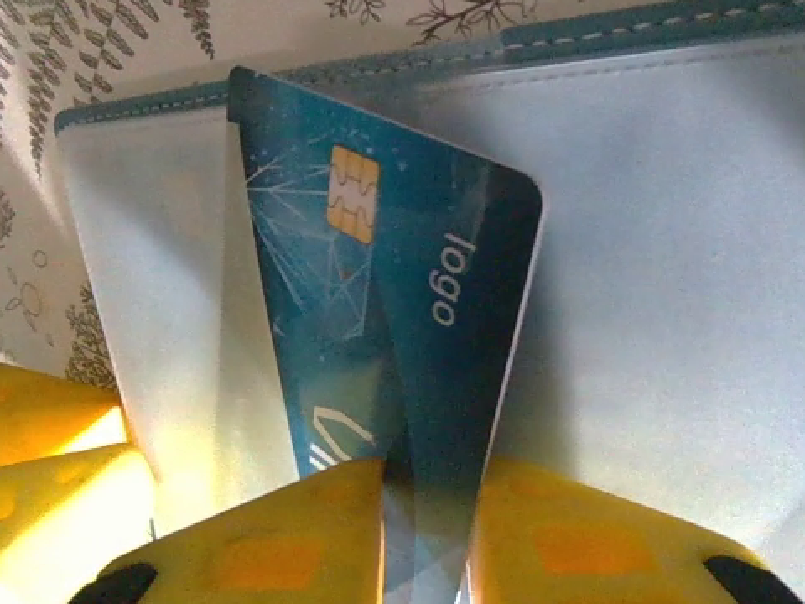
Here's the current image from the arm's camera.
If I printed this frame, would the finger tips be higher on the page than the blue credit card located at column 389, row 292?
No.
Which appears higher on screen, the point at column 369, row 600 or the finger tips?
The finger tips are higher in the camera image.
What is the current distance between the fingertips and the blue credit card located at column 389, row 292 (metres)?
About 0.029 m straight-line.
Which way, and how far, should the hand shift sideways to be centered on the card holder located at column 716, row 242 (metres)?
Best guess: 0.033 m right.
